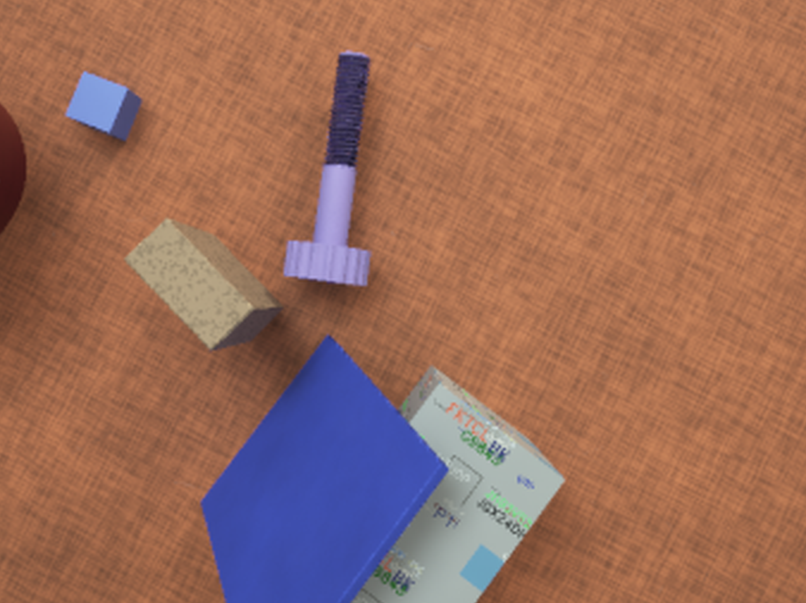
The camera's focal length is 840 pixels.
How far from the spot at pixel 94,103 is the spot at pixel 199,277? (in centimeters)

12.0 cm

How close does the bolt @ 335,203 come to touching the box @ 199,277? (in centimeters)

1.2 cm

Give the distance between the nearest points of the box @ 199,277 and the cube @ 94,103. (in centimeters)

6.3 cm

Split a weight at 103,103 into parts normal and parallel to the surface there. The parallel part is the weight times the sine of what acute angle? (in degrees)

1°

